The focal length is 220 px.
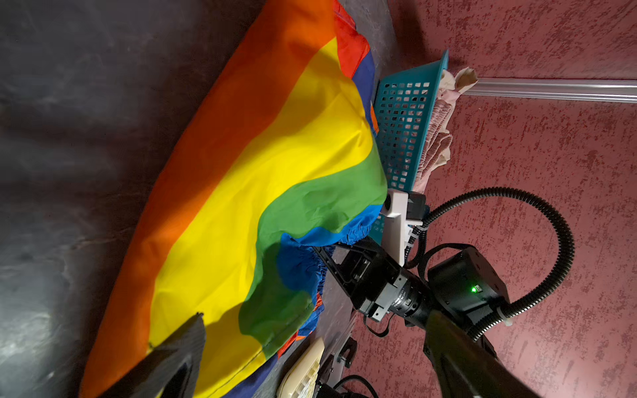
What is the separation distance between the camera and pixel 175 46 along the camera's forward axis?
0.12 meters

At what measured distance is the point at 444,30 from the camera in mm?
450

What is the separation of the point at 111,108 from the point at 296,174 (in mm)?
95

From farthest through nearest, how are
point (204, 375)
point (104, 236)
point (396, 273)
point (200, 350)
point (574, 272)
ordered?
point (574, 272), point (396, 273), point (204, 375), point (104, 236), point (200, 350)

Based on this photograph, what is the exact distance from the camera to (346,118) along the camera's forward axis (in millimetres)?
143

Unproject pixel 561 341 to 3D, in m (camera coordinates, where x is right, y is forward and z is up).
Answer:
(0.610, 0.553, -0.334)

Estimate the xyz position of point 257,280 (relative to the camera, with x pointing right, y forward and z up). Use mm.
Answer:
(-48, 185, -64)

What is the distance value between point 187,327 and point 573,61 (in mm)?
754

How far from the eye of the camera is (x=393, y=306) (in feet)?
0.92

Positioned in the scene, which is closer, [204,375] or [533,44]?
[204,375]

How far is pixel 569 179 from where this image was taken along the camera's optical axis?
0.54 m

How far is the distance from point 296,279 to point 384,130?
12.55 inches

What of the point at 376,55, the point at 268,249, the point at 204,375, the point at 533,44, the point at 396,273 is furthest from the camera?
the point at 533,44

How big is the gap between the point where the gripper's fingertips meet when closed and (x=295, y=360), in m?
0.36

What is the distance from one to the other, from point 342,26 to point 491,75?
588 millimetres

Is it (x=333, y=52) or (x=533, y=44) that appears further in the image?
(x=533, y=44)

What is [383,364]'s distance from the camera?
751 millimetres

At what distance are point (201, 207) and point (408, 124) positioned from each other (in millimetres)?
365

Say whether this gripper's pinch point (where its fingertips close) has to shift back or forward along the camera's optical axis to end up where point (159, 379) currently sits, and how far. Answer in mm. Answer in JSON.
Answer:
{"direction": "back", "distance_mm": 26}

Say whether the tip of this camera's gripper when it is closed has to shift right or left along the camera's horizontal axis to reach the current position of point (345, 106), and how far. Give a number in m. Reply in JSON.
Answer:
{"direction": "right", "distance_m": 0.019}

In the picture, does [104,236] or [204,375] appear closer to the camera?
[104,236]

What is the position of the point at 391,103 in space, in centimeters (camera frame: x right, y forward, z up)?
(13.6, 40.3, 15.8)

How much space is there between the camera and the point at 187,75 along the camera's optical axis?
5.14 inches

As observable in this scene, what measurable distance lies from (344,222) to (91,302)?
167 mm

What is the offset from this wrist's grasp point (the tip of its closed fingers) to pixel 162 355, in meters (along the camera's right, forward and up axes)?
(-0.048, -0.023, 0.004)

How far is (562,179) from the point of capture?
0.55 meters

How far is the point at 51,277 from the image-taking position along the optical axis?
10.1 cm
